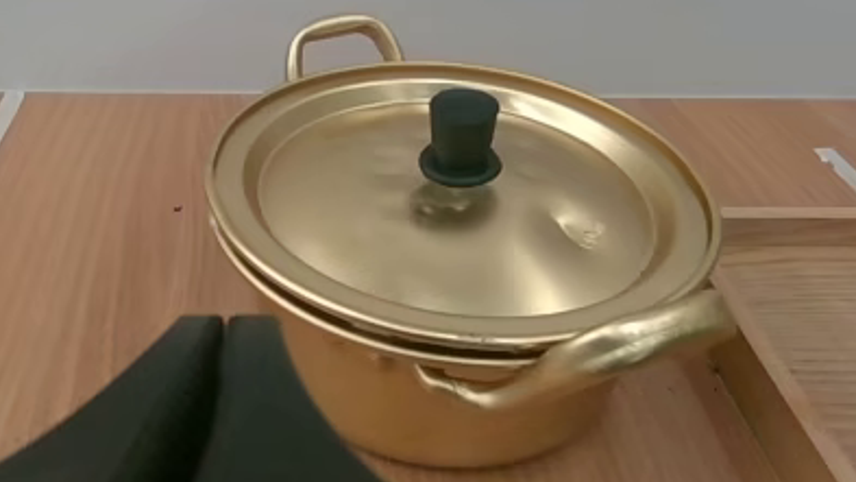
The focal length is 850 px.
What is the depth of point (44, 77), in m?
0.491
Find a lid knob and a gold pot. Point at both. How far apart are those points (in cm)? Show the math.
Lid knob: pixel (462, 160), depth ≈ 27.8 cm
Gold pot: pixel (471, 243), depth ≈ 25.7 cm
Gap across the image ≈ 2.4 cm
Depth gap = 27.8 − 25.7 = 2.1 cm
Straight-line distance = √(gap across the image² + depth gap²) = √(2.4² + 2.1²) = 3.2 cm
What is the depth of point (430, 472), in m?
0.274
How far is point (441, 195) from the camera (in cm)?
27.6
